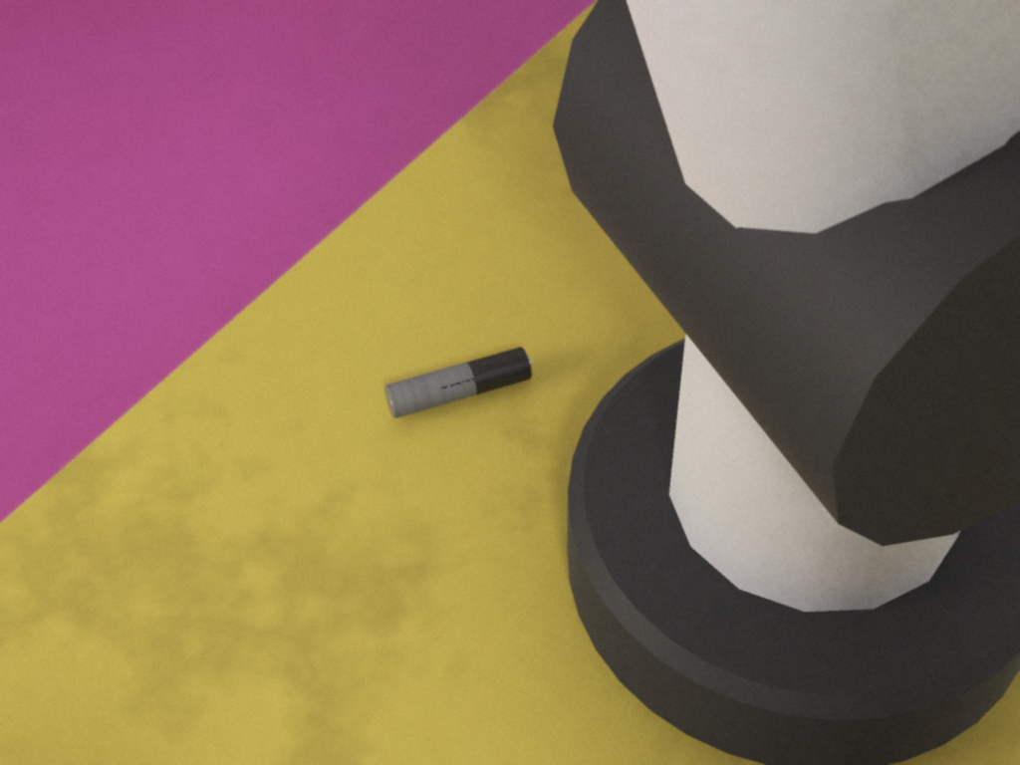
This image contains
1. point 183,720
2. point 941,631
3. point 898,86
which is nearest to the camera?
point 898,86

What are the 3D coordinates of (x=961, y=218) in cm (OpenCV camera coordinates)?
(7.3, -2.6, 23.4)

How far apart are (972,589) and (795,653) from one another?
4.8 centimetres

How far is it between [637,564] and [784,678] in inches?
1.80

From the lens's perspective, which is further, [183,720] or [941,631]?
[183,720]

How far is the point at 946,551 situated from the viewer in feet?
1.176

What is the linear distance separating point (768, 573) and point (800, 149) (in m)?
0.141

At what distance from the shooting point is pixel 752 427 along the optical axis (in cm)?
31.2

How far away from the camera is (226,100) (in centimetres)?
175.2

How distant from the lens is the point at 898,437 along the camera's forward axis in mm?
258

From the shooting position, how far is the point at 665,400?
0.395m

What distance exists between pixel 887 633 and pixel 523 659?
0.095 meters

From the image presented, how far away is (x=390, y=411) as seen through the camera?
0.437 metres

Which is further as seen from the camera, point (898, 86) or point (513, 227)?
point (513, 227)

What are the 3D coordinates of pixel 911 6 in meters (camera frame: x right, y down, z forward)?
(0.057, -0.053, 0.206)

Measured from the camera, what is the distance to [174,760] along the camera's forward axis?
0.367m

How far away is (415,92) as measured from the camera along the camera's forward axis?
1.754 meters

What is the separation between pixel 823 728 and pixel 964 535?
0.064 m

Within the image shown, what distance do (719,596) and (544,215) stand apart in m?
0.182

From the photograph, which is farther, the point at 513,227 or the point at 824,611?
the point at 513,227

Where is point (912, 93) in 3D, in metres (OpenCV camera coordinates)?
(0.061, -0.044, 0.220)

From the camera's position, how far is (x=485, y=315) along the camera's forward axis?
465 millimetres

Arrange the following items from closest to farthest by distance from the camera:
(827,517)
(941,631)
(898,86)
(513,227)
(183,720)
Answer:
(898,86) → (827,517) → (941,631) → (183,720) → (513,227)
